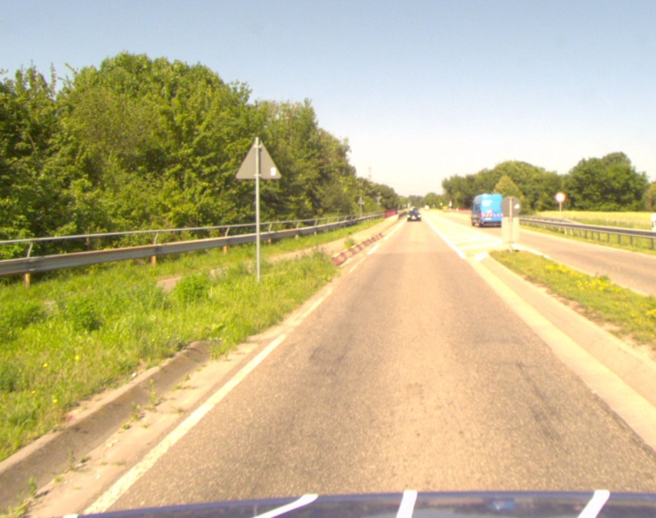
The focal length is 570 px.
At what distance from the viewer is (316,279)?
12.5m

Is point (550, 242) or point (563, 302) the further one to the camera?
point (550, 242)

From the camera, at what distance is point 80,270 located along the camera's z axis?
45.7 feet

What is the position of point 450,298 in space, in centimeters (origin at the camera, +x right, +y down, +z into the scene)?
(258, 79, 1135)

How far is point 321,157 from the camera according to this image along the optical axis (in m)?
45.4

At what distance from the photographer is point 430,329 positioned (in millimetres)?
8600

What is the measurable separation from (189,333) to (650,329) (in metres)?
5.92

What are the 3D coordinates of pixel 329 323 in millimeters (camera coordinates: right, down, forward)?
(119, 944, 8721)

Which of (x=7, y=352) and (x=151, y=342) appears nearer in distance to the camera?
(x=151, y=342)

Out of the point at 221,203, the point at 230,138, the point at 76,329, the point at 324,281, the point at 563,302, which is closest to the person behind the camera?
the point at 76,329

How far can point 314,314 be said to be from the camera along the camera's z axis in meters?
9.61

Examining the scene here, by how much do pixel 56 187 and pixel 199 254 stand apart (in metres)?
5.67

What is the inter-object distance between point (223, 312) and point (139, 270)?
8.73 meters

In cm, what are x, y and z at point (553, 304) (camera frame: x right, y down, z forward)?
(380, 75, 904)

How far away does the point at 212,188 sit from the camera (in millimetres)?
22137

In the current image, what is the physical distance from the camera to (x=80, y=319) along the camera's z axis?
7517 millimetres

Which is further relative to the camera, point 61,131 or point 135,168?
point 135,168

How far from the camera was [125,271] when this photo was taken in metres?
16.0

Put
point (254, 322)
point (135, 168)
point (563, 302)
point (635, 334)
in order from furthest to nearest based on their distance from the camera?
point (135, 168) > point (563, 302) > point (254, 322) > point (635, 334)

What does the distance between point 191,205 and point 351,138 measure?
4612cm

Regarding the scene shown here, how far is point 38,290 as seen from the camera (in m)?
13.3

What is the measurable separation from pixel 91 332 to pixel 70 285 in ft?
22.4

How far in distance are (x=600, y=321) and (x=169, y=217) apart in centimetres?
1604
